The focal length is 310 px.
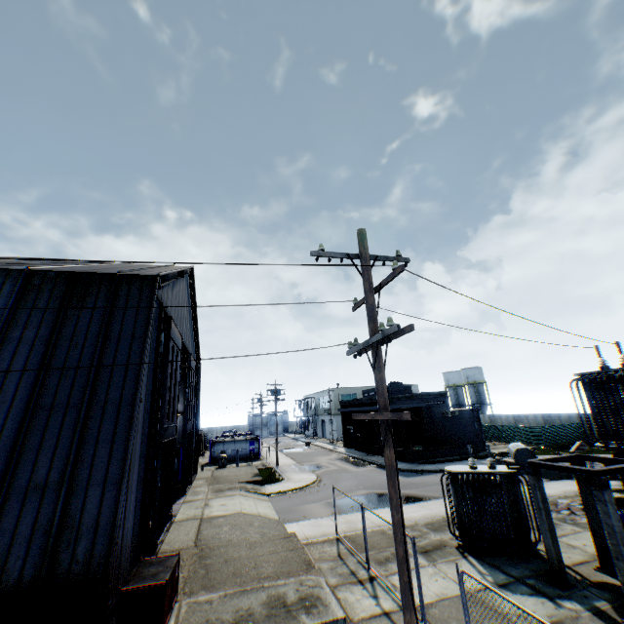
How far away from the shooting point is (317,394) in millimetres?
73062

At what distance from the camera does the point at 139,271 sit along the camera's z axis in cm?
1431

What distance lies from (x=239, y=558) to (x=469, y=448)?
1062 centimetres

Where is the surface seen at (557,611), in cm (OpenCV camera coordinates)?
(692, 846, 880)

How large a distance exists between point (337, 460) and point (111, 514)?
34.0 m

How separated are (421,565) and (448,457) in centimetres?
2588

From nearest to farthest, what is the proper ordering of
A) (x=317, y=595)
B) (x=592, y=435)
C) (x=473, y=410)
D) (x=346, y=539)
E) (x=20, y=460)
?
(x=20, y=460) → (x=317, y=595) → (x=592, y=435) → (x=346, y=539) → (x=473, y=410)

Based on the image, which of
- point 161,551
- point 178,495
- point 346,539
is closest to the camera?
point 161,551

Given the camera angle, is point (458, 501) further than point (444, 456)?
No

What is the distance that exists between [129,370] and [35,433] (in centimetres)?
281

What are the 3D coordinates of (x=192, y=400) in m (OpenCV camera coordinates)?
(-10.64, 7.86, 27.78)

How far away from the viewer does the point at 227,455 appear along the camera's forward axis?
42.7 meters

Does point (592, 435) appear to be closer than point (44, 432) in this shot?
No

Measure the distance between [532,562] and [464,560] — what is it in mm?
2362

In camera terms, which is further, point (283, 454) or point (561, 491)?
point (283, 454)

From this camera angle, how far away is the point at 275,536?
14.2m

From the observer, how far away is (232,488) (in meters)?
24.1

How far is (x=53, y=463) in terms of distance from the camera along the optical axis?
8.72 m

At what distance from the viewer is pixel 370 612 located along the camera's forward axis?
9297 mm

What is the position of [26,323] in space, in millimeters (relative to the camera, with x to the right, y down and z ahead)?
(-9569, 376, 10469)

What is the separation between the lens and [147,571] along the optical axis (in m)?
9.09

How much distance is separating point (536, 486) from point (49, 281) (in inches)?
739

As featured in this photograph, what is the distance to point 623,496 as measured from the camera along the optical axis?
1538 cm
